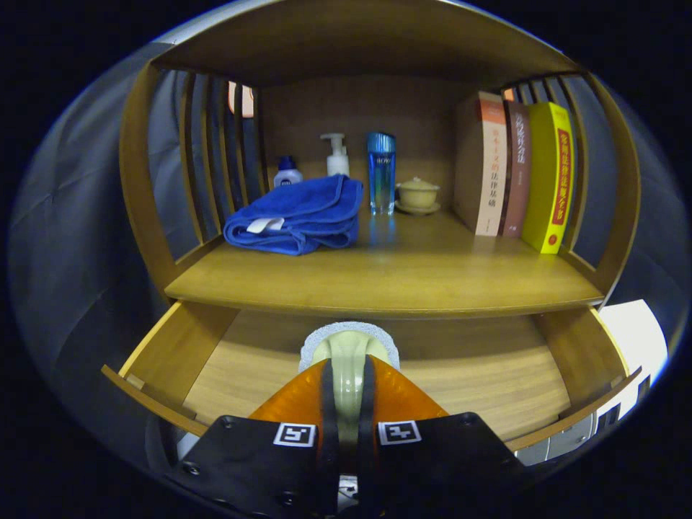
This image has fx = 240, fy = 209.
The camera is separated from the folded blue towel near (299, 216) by 0.30 meters.
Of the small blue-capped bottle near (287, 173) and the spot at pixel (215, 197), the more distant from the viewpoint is the small blue-capped bottle near (287, 173).
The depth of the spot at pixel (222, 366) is 0.26 meters.
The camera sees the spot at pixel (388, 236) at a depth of 0.35 meters.
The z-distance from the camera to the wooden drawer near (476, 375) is 0.22 meters.
